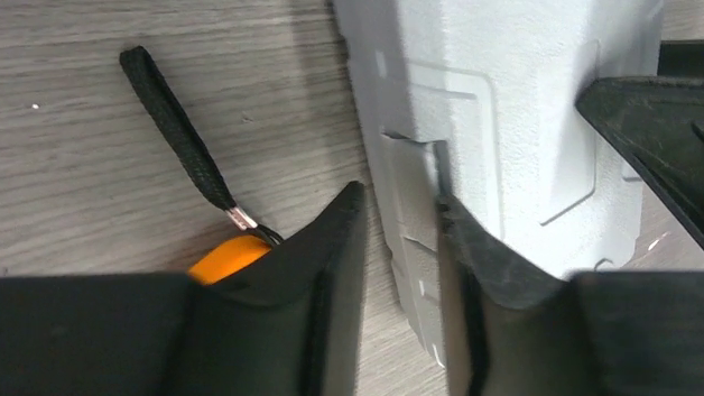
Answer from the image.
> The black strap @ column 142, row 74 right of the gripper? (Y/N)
N
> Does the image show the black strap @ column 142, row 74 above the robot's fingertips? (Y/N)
Y
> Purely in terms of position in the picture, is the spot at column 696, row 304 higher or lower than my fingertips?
lower
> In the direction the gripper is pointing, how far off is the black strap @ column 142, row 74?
roughly 12 millimetres
